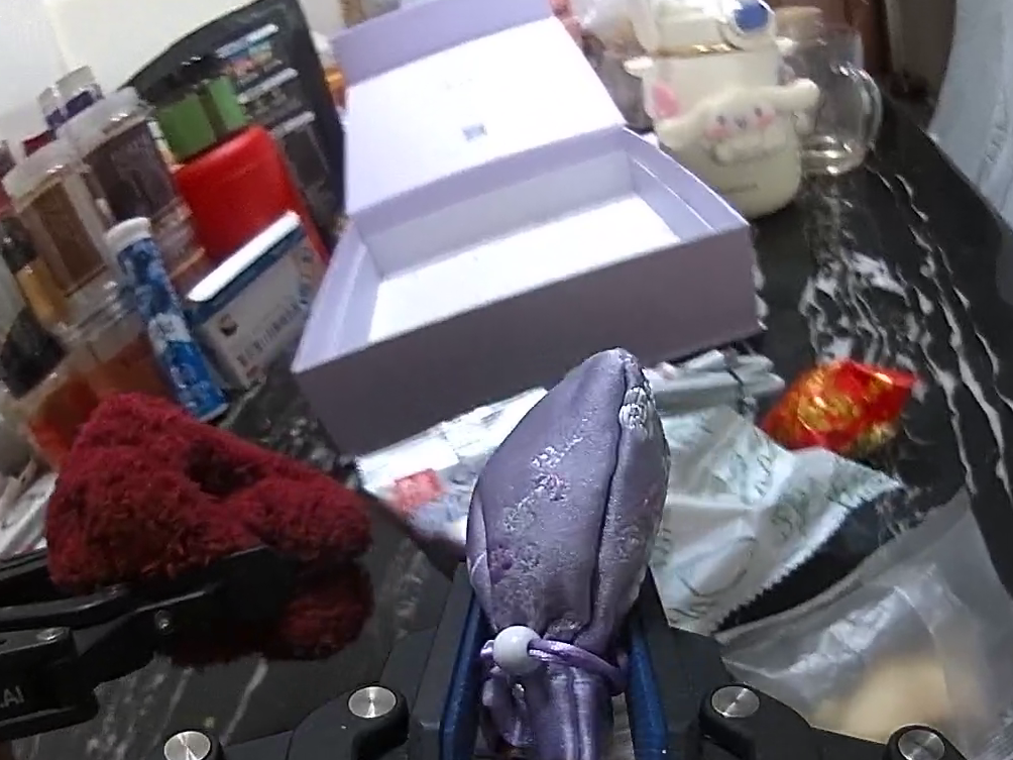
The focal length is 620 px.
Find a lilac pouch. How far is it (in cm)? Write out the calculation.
Pixel: (568, 501)
Edges: (467, 532), (644, 575)
Span in the image = √((644 − 467)² + (575 − 532)²) = 182 px
Actual span ≈ 3.1 cm
Distance = focal length × actual span ÷ span in the image = 620 × 3.1 ÷ 182 = 10.6 cm
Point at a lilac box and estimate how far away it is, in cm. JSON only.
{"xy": [518, 236], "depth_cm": 45.5}
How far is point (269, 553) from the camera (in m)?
0.148
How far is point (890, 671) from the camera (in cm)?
13.2
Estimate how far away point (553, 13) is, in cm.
54.3
